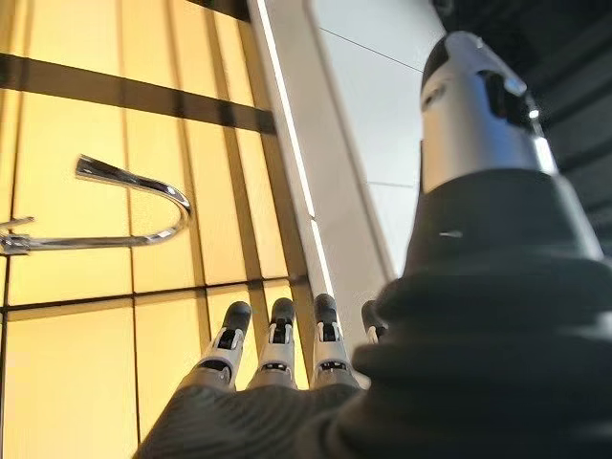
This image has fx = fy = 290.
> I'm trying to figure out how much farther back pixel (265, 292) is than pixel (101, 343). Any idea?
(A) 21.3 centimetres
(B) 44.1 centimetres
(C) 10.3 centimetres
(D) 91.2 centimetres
A
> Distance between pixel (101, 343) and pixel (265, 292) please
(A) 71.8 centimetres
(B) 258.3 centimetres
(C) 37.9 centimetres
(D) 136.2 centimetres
C
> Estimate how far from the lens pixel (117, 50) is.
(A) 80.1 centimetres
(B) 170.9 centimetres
A
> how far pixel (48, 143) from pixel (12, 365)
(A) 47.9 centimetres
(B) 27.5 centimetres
A
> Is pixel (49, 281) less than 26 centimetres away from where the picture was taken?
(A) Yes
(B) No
B
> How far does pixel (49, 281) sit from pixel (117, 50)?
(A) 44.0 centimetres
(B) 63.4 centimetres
B
